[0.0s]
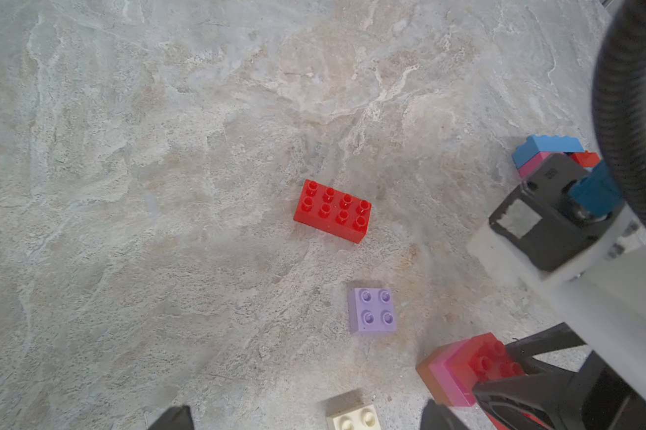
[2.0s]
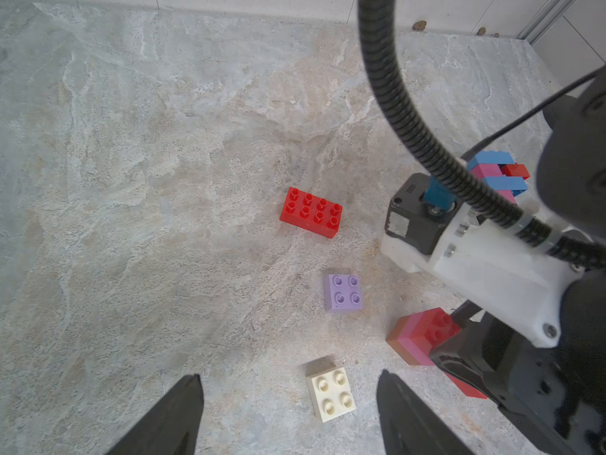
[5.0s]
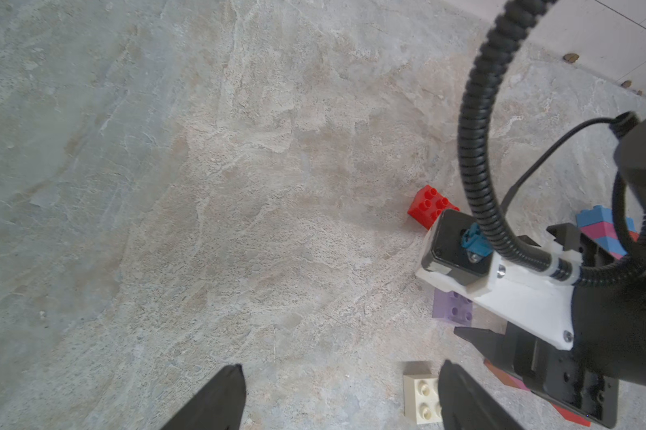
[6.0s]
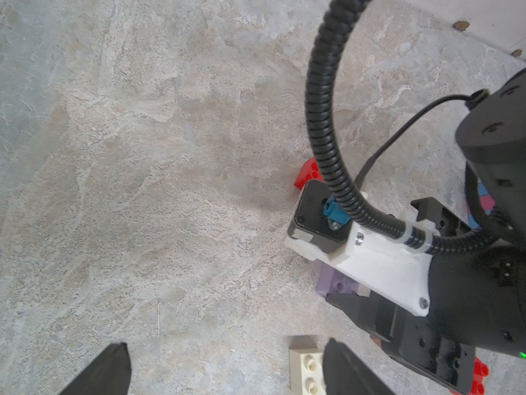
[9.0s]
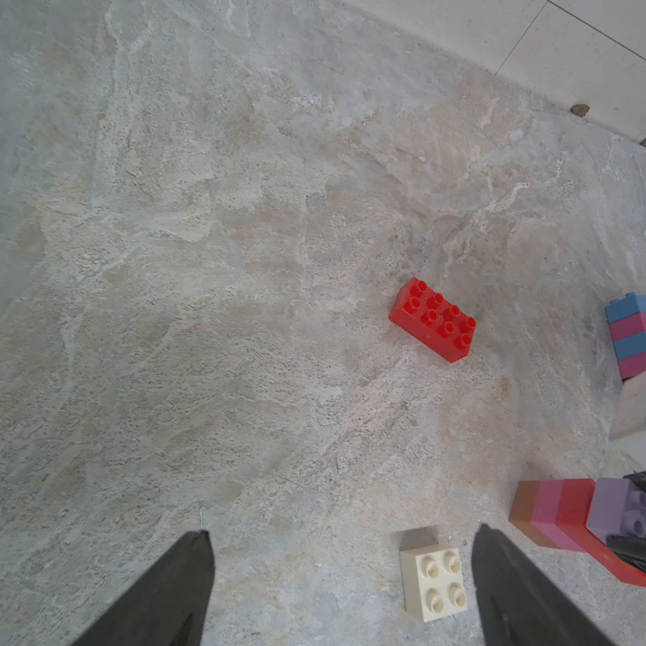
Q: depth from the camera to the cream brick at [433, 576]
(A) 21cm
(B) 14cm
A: (A) 21cm
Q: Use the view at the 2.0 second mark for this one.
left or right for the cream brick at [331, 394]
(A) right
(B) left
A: (A) right
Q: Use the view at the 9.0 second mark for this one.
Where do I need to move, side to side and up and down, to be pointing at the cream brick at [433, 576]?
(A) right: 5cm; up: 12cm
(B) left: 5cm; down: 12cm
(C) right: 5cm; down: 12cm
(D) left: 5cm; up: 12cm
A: (C) right: 5cm; down: 12cm
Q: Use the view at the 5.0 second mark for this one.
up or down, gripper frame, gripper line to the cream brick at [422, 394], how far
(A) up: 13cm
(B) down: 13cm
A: (B) down: 13cm
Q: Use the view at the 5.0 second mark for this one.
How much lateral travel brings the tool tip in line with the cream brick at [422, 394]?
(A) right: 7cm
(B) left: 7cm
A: (A) right: 7cm
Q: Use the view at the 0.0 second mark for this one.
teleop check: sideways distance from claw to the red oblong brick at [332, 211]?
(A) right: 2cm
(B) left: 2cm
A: (A) right: 2cm
